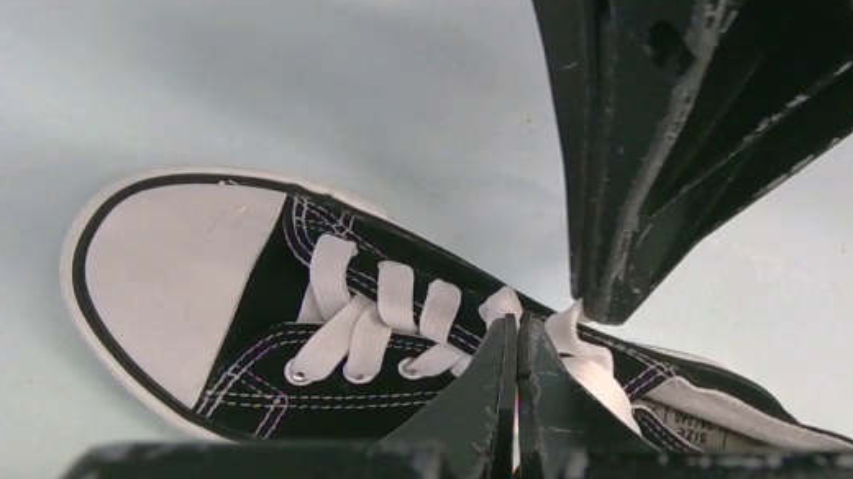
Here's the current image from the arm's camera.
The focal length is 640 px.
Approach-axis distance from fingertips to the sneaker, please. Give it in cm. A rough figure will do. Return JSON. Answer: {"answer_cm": 3}
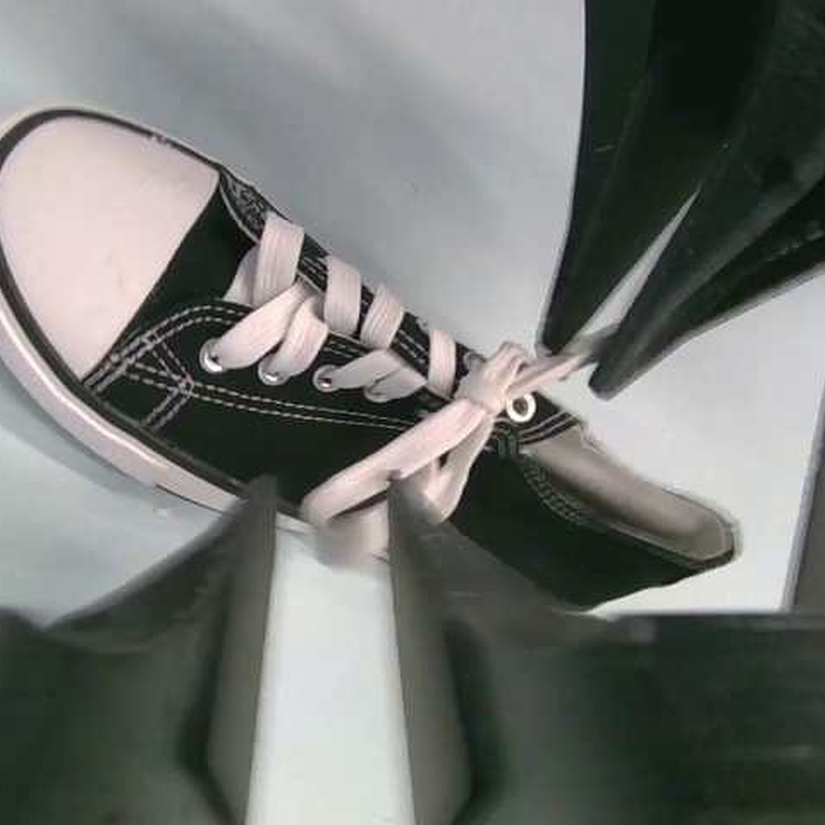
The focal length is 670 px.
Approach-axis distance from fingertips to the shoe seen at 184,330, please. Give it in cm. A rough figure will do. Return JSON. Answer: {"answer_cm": 5}
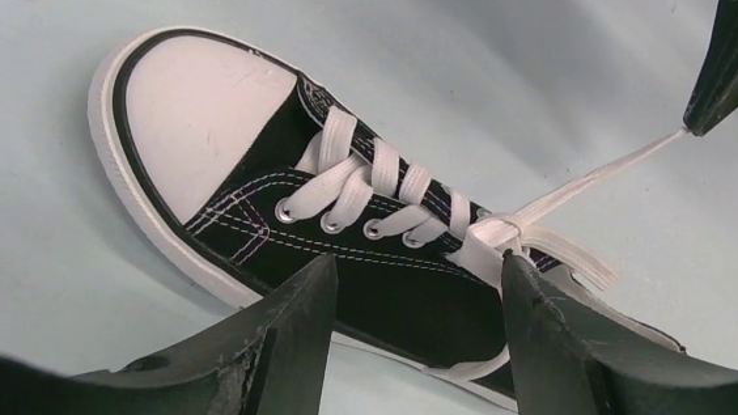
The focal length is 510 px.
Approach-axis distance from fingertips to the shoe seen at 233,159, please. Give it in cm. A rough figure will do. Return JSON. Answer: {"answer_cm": 4}
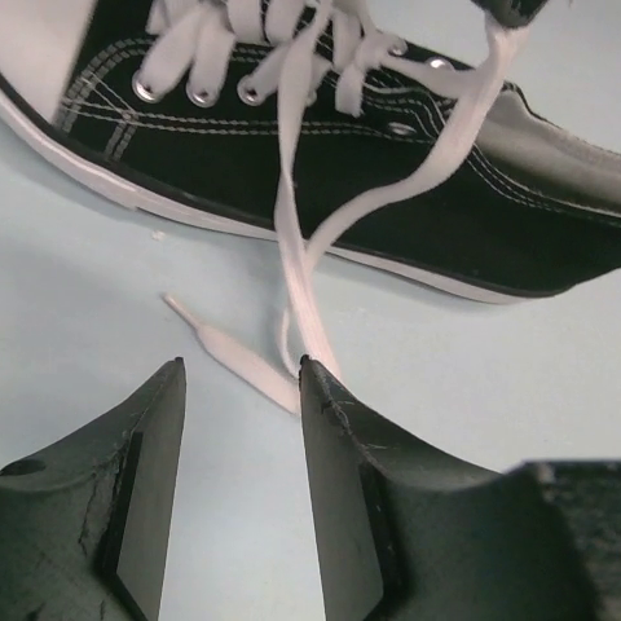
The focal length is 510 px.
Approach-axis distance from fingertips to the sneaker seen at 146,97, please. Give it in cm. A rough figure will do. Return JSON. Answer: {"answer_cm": 7}
